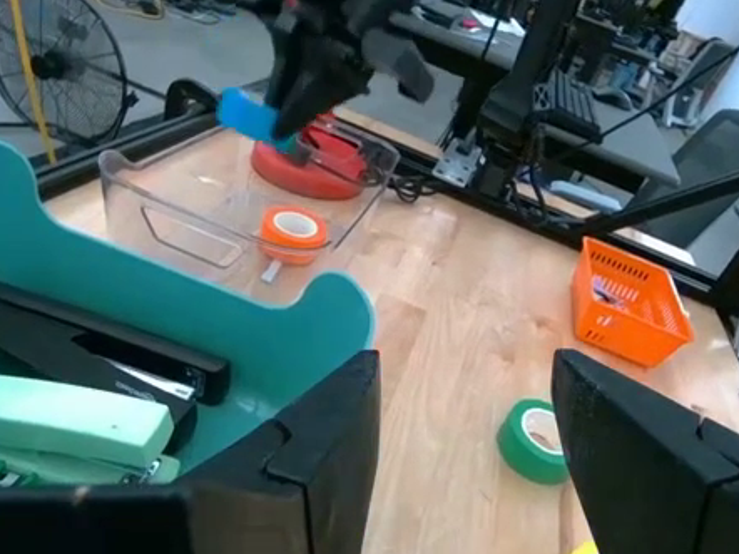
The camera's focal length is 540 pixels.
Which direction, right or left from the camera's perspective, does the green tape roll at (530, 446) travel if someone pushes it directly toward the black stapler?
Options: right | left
left

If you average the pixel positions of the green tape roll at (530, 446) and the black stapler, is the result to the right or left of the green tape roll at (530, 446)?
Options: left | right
left

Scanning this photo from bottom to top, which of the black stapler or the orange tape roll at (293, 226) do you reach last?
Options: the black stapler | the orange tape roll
the orange tape roll

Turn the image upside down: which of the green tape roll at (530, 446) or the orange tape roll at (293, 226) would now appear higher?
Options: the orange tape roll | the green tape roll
the green tape roll

